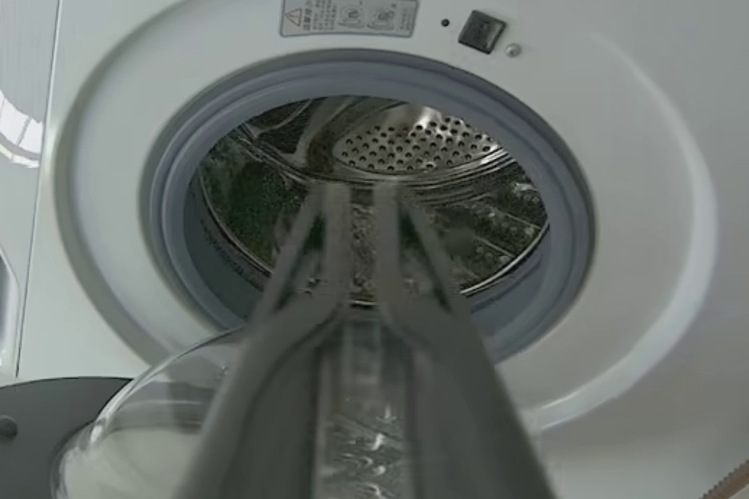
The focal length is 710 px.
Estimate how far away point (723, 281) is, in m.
0.507
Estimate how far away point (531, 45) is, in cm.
43.0
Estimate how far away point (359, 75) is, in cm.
45.7
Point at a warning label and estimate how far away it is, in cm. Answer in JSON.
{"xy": [314, 16], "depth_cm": 43.5}
